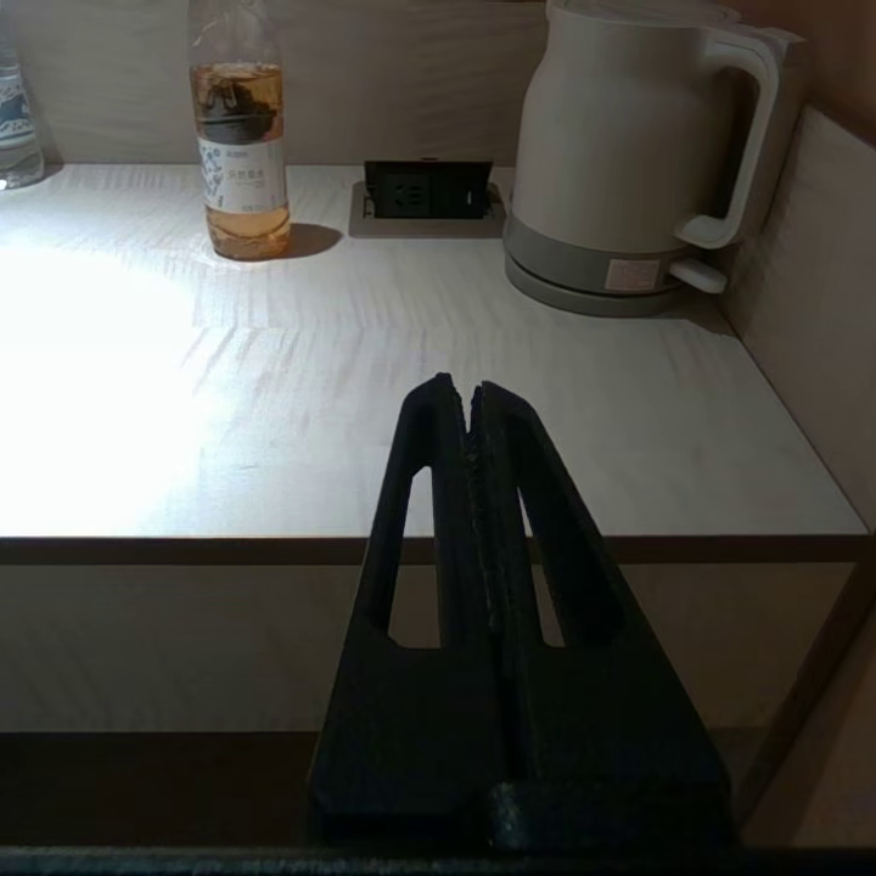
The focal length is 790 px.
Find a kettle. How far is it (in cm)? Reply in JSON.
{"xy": [632, 101], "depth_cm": 47.4}
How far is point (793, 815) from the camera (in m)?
0.514
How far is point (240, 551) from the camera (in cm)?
38.3
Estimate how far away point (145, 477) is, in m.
0.412
